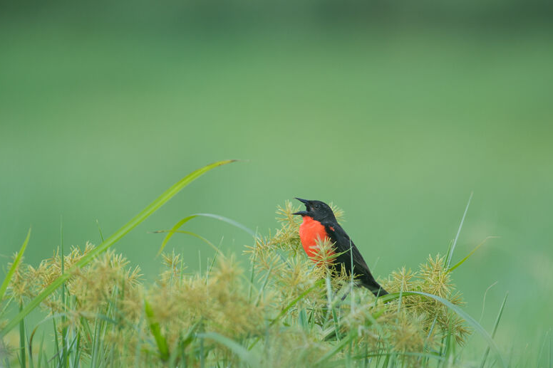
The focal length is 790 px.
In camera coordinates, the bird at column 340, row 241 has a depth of 1156mm.
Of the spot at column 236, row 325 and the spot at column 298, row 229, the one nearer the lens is the spot at column 236, row 325.
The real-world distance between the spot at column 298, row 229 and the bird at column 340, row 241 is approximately 89mm.
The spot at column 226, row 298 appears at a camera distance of 867mm.
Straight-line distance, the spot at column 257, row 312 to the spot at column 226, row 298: 37mm.
